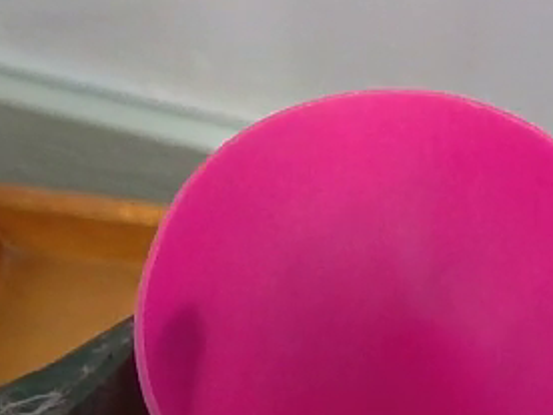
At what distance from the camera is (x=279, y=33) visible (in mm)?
314

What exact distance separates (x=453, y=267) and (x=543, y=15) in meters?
0.140

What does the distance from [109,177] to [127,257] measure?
53 millimetres

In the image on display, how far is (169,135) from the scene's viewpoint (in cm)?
37.6

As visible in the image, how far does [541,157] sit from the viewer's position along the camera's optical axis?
0.128 m

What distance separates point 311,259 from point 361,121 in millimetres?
30

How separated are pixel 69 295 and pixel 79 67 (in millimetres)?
115

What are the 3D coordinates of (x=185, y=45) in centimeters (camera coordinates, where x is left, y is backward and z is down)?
(3.7, -34.2, -6.8)

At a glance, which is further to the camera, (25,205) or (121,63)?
(121,63)

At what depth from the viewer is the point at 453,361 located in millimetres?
163

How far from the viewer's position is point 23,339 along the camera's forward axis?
0.324m

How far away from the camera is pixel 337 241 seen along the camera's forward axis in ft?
0.502

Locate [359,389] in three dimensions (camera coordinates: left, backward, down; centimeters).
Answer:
(-1.8, -16.8, 3.9)

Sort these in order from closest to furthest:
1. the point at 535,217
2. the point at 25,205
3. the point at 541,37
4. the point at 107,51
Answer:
the point at 535,217 < the point at 541,37 < the point at 25,205 < the point at 107,51

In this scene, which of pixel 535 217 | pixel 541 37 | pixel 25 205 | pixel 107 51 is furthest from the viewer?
pixel 107 51

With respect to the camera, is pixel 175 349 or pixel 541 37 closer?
pixel 175 349

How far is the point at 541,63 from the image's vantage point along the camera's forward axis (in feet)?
0.909

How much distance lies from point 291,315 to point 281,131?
0.039 m

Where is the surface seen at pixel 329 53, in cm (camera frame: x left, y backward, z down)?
(-2.2, -31.4, -6.1)

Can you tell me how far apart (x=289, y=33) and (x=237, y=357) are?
0.615ft

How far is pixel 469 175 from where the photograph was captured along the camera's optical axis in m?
0.140

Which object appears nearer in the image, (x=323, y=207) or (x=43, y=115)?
(x=323, y=207)

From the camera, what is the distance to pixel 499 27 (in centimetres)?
26.9
